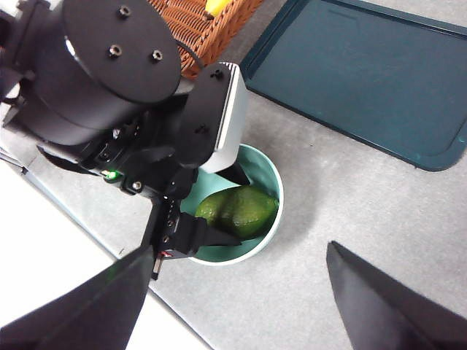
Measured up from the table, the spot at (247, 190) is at 4.5 cm.
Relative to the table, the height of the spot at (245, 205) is 5.0 cm.
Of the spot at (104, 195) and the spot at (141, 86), the spot at (141, 86) is higher.
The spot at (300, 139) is 0.0 cm above the table.
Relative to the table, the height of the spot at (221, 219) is 5.0 cm.
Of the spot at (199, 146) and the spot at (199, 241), the spot at (199, 146) is higher.
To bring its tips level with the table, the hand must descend 21.2 cm.
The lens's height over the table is 33.2 cm.
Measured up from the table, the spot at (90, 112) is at 22.7 cm.
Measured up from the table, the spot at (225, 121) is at 18.2 cm.
